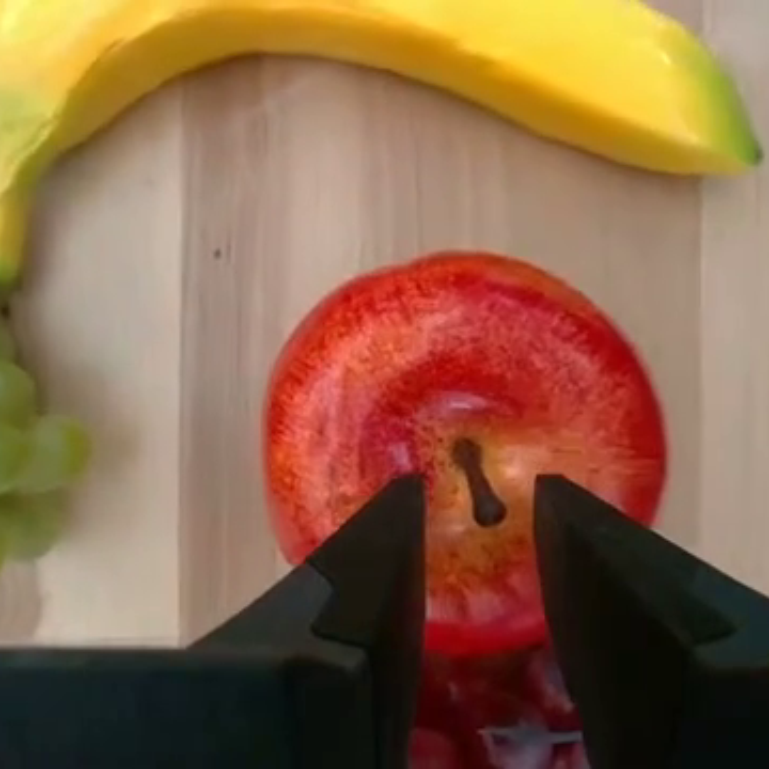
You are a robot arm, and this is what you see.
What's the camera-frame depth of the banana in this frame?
Its depth is about 15.7 cm.
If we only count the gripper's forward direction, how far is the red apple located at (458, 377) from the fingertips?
Approx. 1.4 cm.
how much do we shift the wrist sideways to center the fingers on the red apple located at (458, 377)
Close to 0.3 cm left.
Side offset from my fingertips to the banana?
2.9 cm right.
